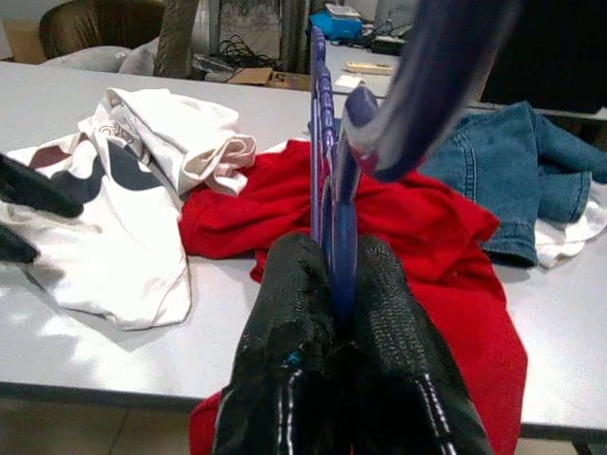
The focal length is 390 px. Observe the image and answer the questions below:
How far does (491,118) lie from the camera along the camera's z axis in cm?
45.6

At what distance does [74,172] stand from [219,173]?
5.31 inches

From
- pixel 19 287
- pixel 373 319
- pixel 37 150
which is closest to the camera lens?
pixel 373 319

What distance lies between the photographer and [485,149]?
1.371 ft

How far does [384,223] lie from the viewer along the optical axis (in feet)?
1.00

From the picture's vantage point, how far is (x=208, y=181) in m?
0.35

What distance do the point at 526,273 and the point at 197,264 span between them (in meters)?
0.29

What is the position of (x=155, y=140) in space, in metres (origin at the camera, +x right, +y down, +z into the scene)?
(-0.153, -0.091, 0.403)

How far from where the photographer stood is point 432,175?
401 millimetres

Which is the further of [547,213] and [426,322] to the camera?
[547,213]

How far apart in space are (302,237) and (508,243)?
30.9 centimetres

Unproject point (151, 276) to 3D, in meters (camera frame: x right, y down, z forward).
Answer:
(-0.115, 0.037, 0.298)

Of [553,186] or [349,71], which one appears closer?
[553,186]

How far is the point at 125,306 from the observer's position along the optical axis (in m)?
0.27

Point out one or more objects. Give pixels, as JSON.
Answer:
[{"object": "purple bar", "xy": [322, 142]}]

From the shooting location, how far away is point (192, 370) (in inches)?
9.30

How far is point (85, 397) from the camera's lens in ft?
0.73

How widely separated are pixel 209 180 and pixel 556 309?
1.010 ft
